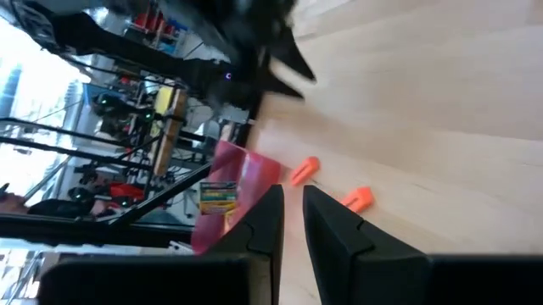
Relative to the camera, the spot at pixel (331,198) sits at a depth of 9 cm.
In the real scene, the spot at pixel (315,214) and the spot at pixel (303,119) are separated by 39 cm, point to point.
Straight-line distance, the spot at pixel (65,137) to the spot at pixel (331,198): 308 cm.
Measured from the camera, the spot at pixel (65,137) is 251 cm away.
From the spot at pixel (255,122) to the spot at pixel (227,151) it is 9 cm.
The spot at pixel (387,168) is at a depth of 30 cm.
